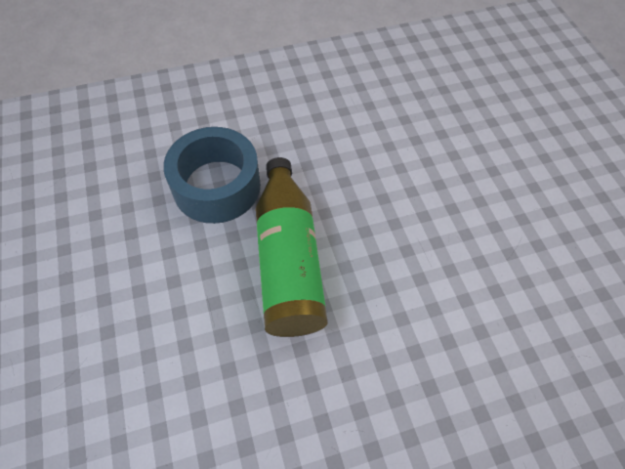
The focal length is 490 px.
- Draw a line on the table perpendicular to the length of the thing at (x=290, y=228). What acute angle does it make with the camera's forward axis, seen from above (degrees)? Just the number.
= 83
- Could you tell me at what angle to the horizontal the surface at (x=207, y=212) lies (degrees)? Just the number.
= 90
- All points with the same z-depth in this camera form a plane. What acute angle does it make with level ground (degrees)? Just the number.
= 30
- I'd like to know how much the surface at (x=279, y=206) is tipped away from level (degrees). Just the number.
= 8
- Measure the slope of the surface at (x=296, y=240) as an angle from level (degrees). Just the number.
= 16
